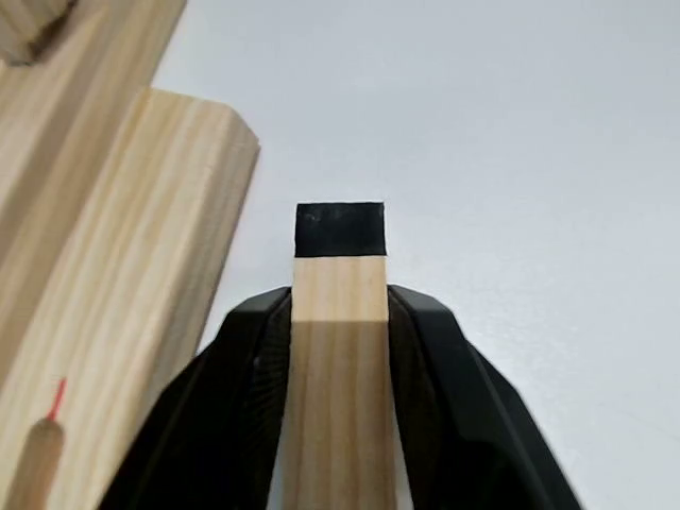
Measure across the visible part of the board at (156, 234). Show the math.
True size ≈ 12.3 cm
Endpoints: (60, 454), (215, 103)
Size in the image = √((215 − 60)² + (454 − 103)²) = 384 px
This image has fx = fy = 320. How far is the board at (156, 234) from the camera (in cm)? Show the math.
Depth = focal length × true size ÷ size in the image = 320 × 12.3 ÷ 384 = 10.2 cm
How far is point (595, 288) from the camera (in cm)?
10.8
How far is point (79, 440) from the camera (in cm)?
9.0
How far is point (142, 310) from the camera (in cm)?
10.0
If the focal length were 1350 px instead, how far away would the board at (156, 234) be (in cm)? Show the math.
Depth = focal length × true size ÷ size in the image = 1350 × 12.3 ÷ 384 = 43.2 cm
